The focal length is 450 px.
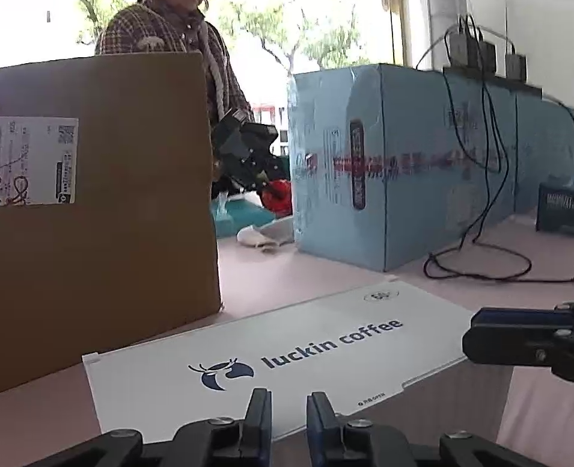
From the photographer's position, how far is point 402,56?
2986mm

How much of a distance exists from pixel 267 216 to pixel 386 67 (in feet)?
1.28

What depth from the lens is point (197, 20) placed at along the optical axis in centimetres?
118.0

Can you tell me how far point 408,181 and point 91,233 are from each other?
419mm

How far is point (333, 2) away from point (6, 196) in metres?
3.86

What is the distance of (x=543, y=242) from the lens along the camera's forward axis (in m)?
0.72

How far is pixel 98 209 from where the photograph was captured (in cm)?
38.5

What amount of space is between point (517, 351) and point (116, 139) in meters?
0.36

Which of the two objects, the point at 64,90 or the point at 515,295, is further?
the point at 515,295

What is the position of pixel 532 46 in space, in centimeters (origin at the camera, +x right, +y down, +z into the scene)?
(147.2, -119.4, 228.7)

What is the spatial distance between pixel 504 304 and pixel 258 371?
0.40m

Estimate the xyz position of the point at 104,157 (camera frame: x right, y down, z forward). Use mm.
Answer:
(-164, -73, 382)

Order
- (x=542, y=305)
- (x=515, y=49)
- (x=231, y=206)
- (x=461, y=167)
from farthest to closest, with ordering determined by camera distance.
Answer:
(x=515, y=49), (x=231, y=206), (x=461, y=167), (x=542, y=305)

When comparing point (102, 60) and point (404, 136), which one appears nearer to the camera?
point (102, 60)

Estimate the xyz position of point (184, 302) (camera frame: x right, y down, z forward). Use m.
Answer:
(-0.109, 0.072, 0.467)

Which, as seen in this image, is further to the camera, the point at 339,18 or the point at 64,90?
the point at 339,18

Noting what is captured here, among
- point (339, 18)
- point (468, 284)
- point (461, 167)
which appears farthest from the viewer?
point (339, 18)

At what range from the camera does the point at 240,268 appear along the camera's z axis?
64.7 cm

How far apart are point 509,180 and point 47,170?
0.86 meters

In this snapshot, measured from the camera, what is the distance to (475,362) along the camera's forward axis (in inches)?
6.94

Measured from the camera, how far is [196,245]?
463 mm

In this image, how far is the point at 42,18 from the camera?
279.6cm

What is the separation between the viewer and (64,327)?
1.248 ft
